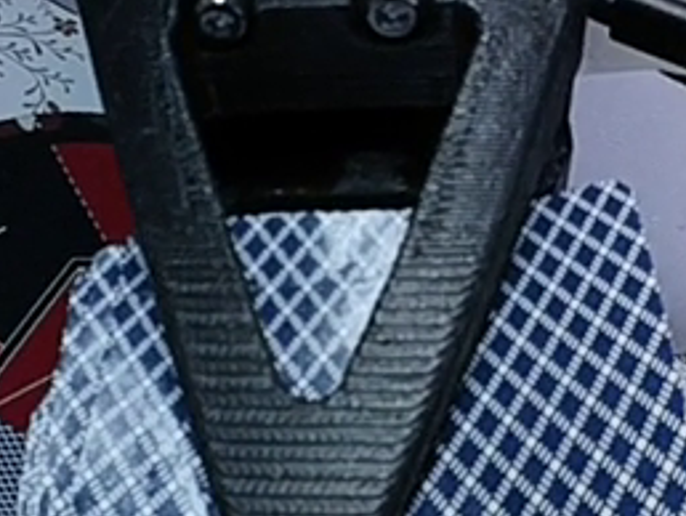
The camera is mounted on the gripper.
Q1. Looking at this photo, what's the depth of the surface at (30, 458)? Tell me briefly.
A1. Seen from the camera, the surface at (30, 458) lies at a depth of 0.090 m.

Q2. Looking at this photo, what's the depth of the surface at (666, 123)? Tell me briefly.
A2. Seen from the camera, the surface at (666, 123) lies at a depth of 0.666 m.

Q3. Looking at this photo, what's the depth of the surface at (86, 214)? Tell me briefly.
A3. Seen from the camera, the surface at (86, 214) lies at a depth of 0.461 m.

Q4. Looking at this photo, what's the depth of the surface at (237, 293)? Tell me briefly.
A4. Seen from the camera, the surface at (237, 293) lies at a depth of 0.093 m.

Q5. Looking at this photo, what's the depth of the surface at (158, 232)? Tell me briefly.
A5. Seen from the camera, the surface at (158, 232) lies at a depth of 0.097 m.

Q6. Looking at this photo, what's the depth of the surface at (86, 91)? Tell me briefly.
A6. Seen from the camera, the surface at (86, 91) lies at a depth of 0.522 m.

